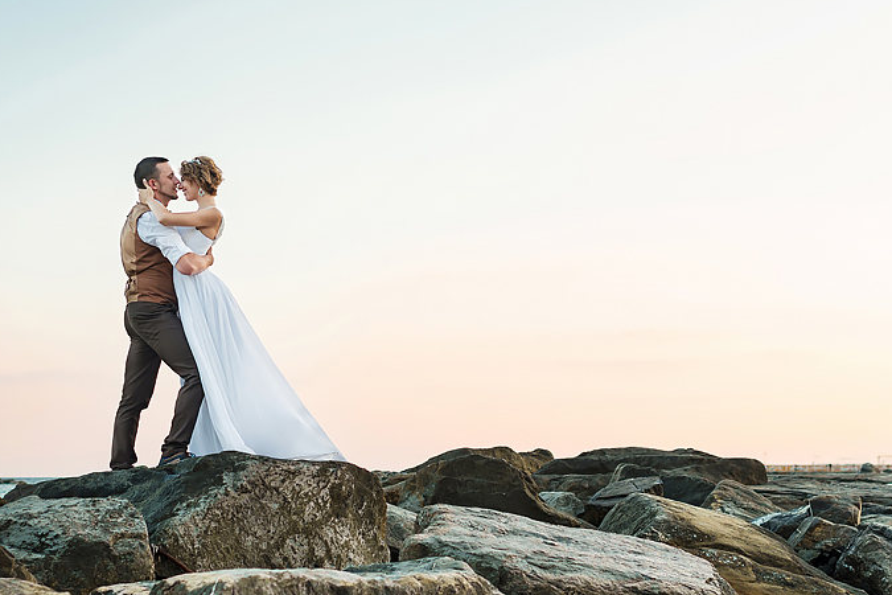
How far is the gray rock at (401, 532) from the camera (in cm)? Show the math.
Edge pixels: (397, 506), (395, 561)
Actual size ≈ 31.6 cm
Apparent size = sqrt((397 - 395)^2 + (561 - 506)^2) = 55 px
Focal length ≈ 1130 px
Distance = focal length * actual size / apparent size = 1130 * 31.6 / 55 = 649.2 cm
